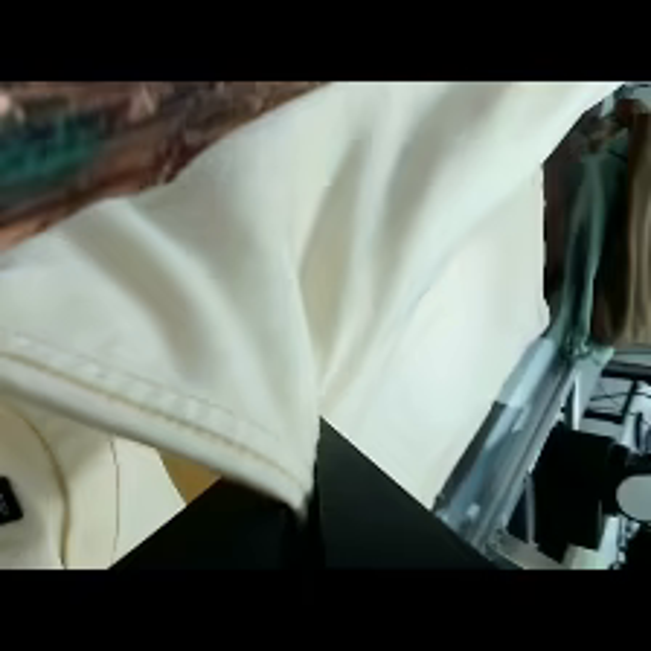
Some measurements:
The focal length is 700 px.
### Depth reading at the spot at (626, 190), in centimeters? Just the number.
89.4

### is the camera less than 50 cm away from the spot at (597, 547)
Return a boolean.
False

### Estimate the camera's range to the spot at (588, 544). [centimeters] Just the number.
79.8

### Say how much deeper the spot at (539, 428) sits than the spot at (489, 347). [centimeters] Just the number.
18.1

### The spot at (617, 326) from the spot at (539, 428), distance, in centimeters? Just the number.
21.0

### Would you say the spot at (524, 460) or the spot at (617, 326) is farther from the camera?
spot at (617, 326)

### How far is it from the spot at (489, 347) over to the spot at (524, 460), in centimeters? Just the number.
20.3

